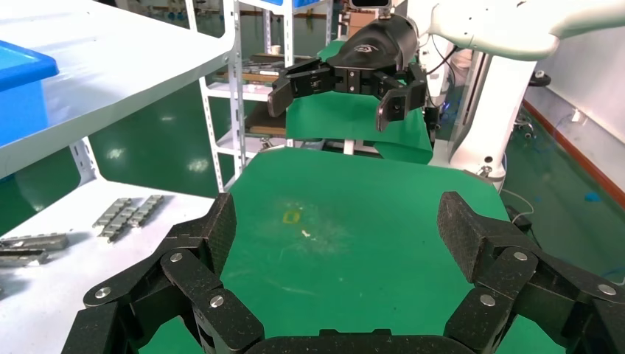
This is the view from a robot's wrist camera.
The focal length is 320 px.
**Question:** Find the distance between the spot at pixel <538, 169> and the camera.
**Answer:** Roughly 293.0 cm from the viewpoint.

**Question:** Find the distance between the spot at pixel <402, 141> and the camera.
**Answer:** Roughly 144.5 cm from the viewpoint.

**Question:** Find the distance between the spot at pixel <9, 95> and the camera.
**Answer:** Roughly 26.1 cm from the viewpoint.

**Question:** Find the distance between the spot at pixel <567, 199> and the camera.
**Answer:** Roughly 255.4 cm from the viewpoint.

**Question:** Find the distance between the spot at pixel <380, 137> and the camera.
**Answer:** Roughly 147.0 cm from the viewpoint.

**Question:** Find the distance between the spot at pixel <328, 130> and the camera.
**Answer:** Roughly 150.8 cm from the viewpoint.

